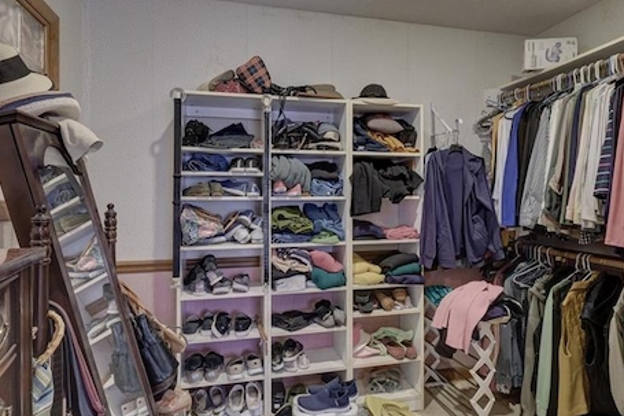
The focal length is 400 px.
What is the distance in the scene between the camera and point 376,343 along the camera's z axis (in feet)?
8.00

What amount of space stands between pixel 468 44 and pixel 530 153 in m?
1.04

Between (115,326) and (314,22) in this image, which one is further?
(314,22)

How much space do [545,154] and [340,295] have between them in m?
1.40

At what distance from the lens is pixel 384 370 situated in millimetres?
2557

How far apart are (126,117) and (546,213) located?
234 centimetres

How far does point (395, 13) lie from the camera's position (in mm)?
2530

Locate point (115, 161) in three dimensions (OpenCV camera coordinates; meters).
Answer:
(-1.11, -0.27, 2.33)

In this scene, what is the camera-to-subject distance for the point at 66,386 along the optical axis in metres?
1.06

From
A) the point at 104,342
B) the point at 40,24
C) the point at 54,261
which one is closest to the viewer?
the point at 54,261

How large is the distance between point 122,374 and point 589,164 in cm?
206

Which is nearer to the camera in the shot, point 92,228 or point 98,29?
point 92,228

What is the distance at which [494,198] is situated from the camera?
2355 millimetres

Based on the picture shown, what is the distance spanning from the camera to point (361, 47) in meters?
2.62

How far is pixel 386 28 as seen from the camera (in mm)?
2647

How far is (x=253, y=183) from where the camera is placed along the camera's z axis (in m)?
2.33

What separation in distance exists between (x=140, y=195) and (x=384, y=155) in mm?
1436

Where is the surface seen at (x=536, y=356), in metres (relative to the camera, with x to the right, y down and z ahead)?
(1.20, 0.79, 2.10)

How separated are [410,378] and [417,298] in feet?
1.65

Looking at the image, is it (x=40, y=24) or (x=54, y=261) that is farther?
(x=40, y=24)

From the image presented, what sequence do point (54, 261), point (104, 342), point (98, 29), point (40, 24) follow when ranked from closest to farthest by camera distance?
point (54, 261), point (104, 342), point (40, 24), point (98, 29)

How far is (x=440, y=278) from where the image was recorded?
9.07ft

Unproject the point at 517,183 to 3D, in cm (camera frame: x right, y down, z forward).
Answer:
(117, -14, 221)
